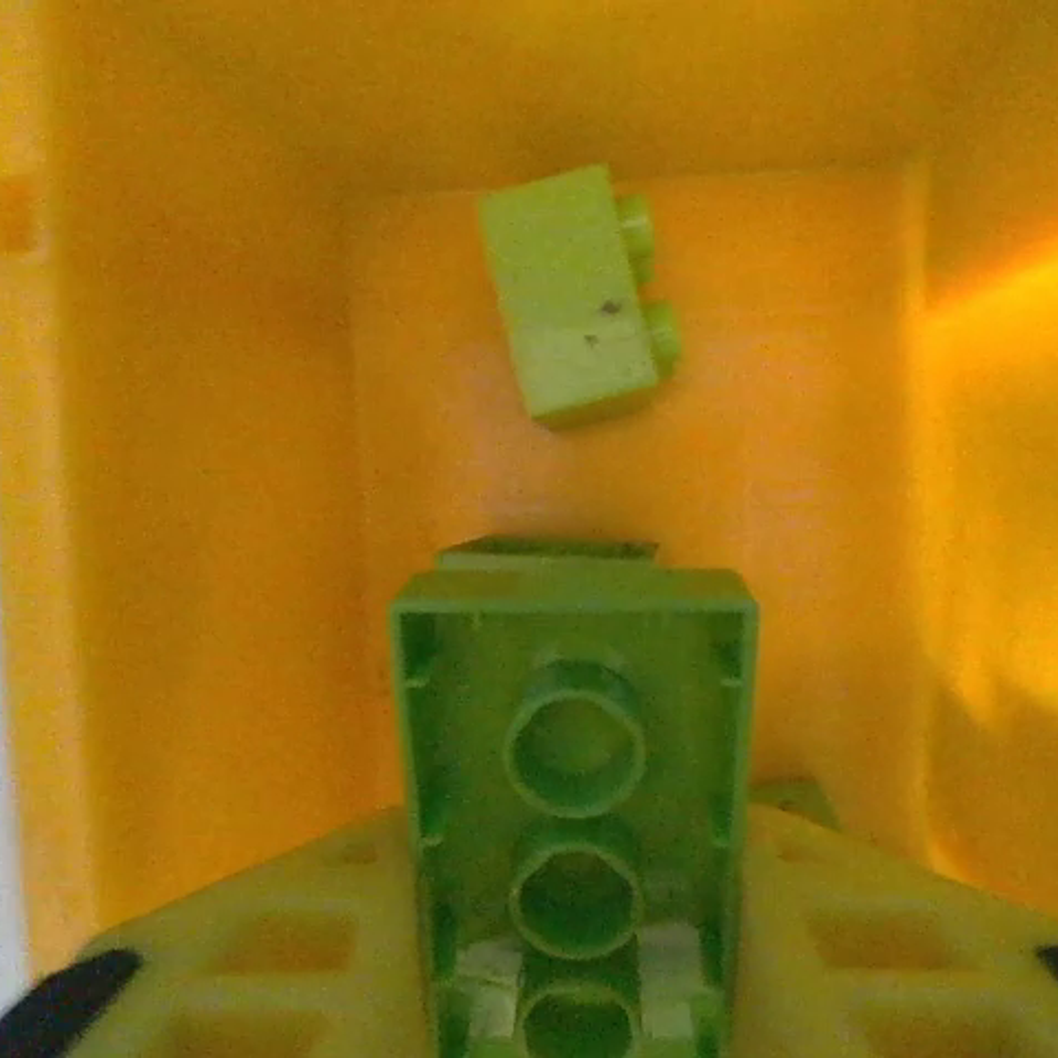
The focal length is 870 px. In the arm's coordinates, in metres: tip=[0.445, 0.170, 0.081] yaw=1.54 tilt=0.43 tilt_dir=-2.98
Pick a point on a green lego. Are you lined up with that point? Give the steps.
Green lego: pixel (571, 752)
Where the gripper would land: (582, 858)
Offset right in the picture ≈ 0.000 m
Offset up in the picture ≈ 0.017 m
Picture right, in the arm's axes = (cos(yaw), sin(yaw)) = (cos(1.54), sin(1.54)) = (0.031, 1.000)
Picture up, in the arm's axes = (-sin(yaw), cos(yaw)) = (-1.000, 0.031)
Move = offset right × picture right + offset up × picture up = 0.000 × (0.031, 1.000) + 0.017 × (-1.000, 0.031) = (-0.017, 0.001) m
Target = tip + move = (0.445, 0.170) + (-0.017, 0.001) = (0.428, 0.171) m
Length of the move = √((-0.017)² + 0.001²) = 0.017 m
Lined up (within 0.02 m)? 0.017 < 0.02, so yes
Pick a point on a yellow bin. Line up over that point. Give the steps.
Yellow bin: pixel (195, 441)
Where the gripper would land: (582, 858)
Offset right in the picture ≈ -0.045 m
Offset up in the picture ≈ 0.047 m
Picture right, in the arm's axes = (cos(yaw), sin(yaw)) = (cos(1.54), sin(1.54)) = (0.031, 1.000)
Picture up, in the arm's axes = (-sin(yaw), cos(yaw)) = (-1.000, 0.031)
Move = offset right × picture right + offset up × picture up = -0.045 × (0.031, 1.000) + 0.047 × (-1.000, 0.031) = (-0.048, -0.044) m
Target = tip + move = (0.445, 0.170) + (-0.048, -0.044) = (0.397, 0.126) m
Length of the move = √((-0.048)² + (-0.044)²) = 0.065 m
Lined up already (within 0.02 m)? 0.065 ≥ 0.02, so no
